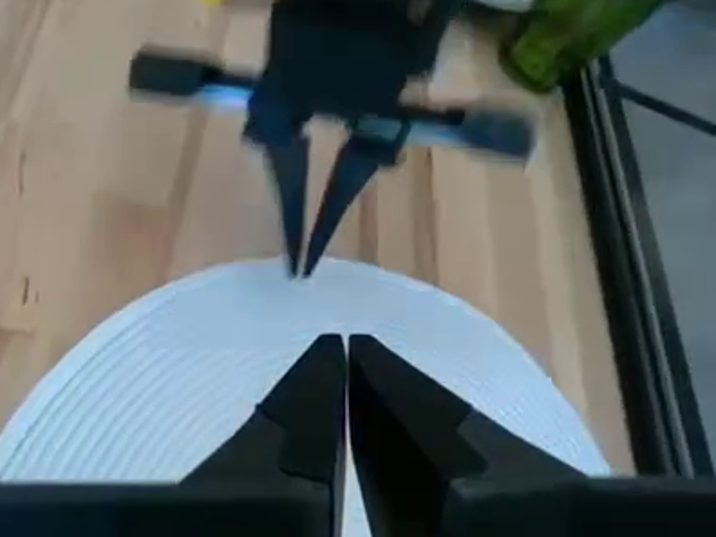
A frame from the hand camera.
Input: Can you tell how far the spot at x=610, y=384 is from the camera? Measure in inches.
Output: 16.3 inches
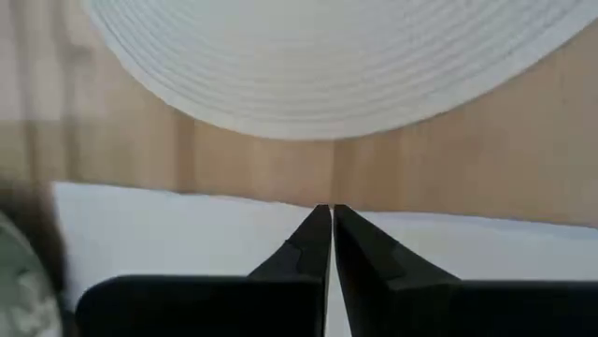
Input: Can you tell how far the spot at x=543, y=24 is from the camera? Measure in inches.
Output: 5.0 inches
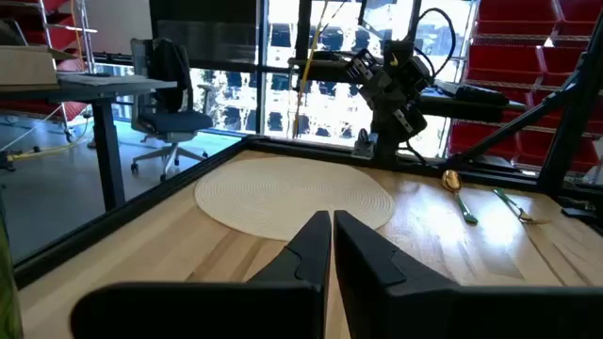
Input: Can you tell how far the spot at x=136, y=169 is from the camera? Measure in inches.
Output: 98.7 inches
